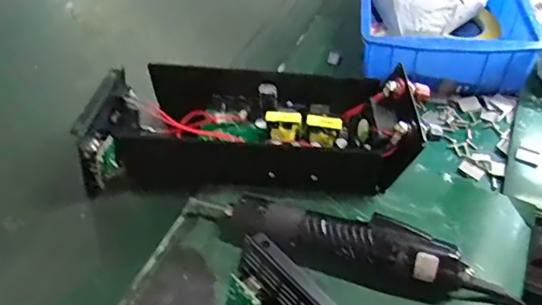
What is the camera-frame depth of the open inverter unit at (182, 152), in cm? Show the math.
Opposite edges: (71, 132), (422, 125)
True size across the line of sight ~ 34.4 cm
Size in the image = sqrt((422 - 71)**2 + (132 - 125)**2) = 351 px
Focal length ~ 500 px
Distance = focal length * true size / size in the image = 500 * 34.4 / 351 = 49.0 cm
